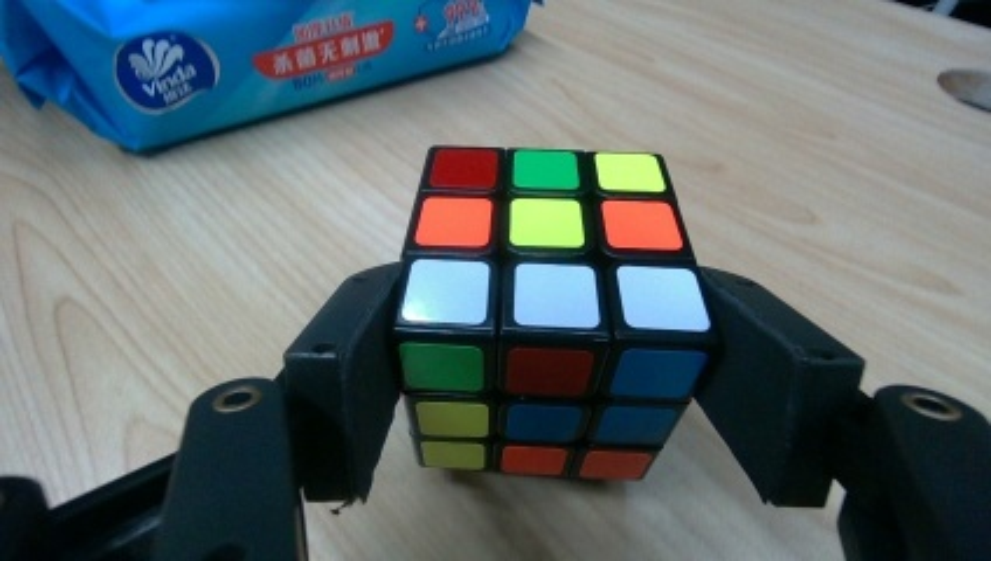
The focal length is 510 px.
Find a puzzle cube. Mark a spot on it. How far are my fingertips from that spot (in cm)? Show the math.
Where the fingertips would meet: pixel (534, 309), depth ≈ 11.2 cm
Puzzle cube: pixel (550, 307), depth ≈ 8.1 cm
Forward = object depth - fingertip depth = 8.1 - 11.2 = -3.1 cm
Right of the fingertips ≈ 0.0 cm
Down from the fingertips ≈ -0.2 cm
Total distance = √(forward² + right² + down²) = √((-3.1)² + 0.0² + (-0.2)²) = 3.1 cm
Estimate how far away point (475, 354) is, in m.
0.08
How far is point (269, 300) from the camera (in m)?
0.17
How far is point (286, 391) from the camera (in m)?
0.07
